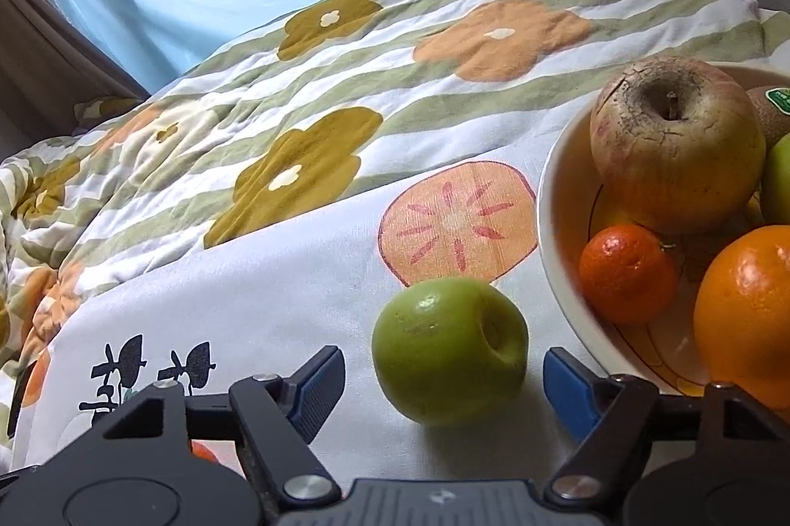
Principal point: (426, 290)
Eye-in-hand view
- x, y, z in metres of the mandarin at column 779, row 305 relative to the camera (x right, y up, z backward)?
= (0.095, -0.017, -0.101)
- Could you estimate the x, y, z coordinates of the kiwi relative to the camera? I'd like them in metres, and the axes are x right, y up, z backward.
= (0.150, 0.063, -0.158)
